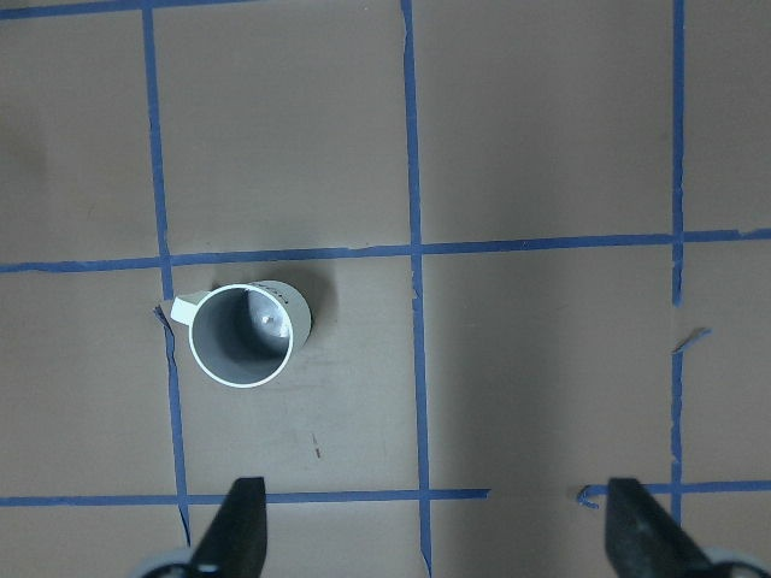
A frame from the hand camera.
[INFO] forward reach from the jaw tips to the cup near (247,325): 38 centimeters
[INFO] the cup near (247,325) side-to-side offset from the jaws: Left by 15 centimeters
